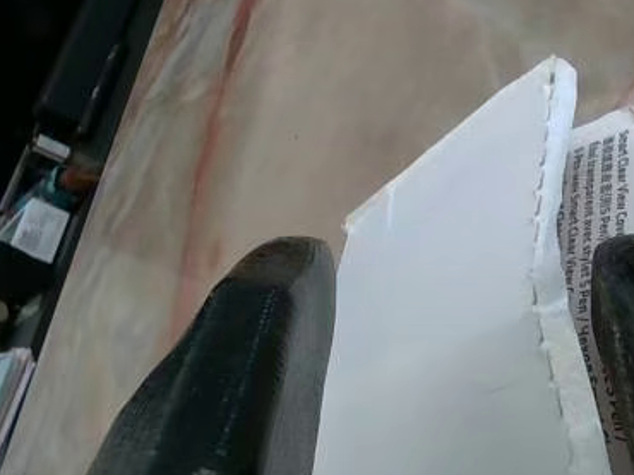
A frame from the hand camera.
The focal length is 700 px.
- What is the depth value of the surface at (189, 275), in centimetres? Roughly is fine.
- 28 cm.
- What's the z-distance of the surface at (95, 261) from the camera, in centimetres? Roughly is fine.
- 39 cm.
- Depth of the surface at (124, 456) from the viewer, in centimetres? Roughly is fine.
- 7 cm.
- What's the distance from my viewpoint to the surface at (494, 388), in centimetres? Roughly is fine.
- 12 cm.
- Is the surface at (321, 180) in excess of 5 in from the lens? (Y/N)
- Y.
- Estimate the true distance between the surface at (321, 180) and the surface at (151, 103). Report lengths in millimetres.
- 235 mm.
